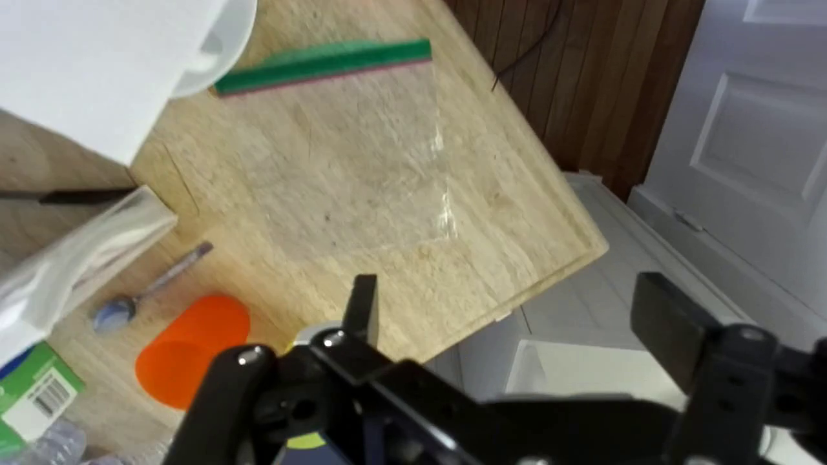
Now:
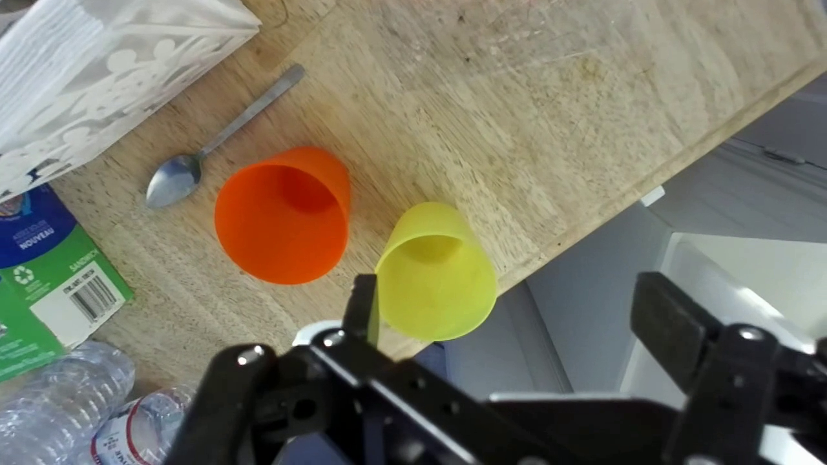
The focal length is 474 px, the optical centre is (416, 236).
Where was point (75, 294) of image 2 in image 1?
[36, 398]
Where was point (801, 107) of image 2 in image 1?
[702, 175]
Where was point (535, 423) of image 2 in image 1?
on the gripper
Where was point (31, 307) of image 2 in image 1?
[2, 416]
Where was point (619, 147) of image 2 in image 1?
[451, 302]
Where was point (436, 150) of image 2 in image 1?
[315, 299]
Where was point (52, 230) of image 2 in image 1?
hidden
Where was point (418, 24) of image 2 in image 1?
[296, 219]
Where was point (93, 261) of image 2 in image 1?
[52, 367]
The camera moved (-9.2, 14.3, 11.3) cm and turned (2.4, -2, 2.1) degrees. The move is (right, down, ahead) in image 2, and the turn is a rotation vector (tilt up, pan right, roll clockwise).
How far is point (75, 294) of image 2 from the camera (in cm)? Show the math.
Match in image 1: (36, 398)
Lens distortion: small
Corrected for the turn = (36, 398) rotated by (-2.4, 2, -2.1) degrees = (63, 429)
Parallax in y = 429 - 294 = 135 px
Pixels from centre = 429 - 236 = 193 px
Depth = (focal length * move down - pixels from centre * move ahead) / parallax = (474 * 14.3 - 193 * 11.3) / 135 = (6778.2 - 2180.9) / 135 = 4597.3 / 135 = 34.1 cm
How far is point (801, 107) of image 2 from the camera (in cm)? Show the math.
Match in image 1: (702, 175)
Lens distortion: small
Corrected for the turn = (702, 175) rotated by (-2.4, 2, -2.1) degrees = (721, 183)
Parallax in x = 721 - 801 = -80 px
Pixels from centre = 721 - 416 = 305 px
Depth = (focal length * move right - pixels from centre * move ahead) / parallax = (474 * (-9.2) - 305 * 11.3) / (-80) = (-4360.8 - 3446.5) / (-80) = -7807.3 / (-80) = 97.6 cm
